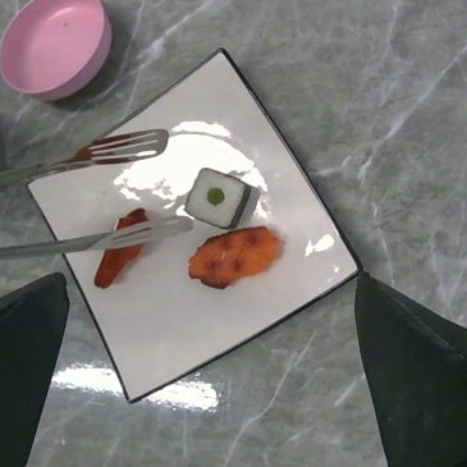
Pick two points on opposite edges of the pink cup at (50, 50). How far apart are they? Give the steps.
Real size ~ 11.1 cm
Edges: (13, 88), (99, 2)
Size in pixels = sqrt((99 - 13)**2 + (88 - 2)**2) = 122 px
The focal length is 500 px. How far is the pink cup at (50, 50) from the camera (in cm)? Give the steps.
Distance = focal length * real size / size in pixels = 500 * 11.1 / 122 = 45.5 cm
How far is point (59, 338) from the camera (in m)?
0.143
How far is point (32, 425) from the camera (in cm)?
12.4
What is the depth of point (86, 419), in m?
0.438
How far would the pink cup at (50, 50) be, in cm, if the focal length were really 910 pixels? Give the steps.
Distance = focal length * real size / size in pixels = 910 * 11.1 / 122 = 82.8 cm
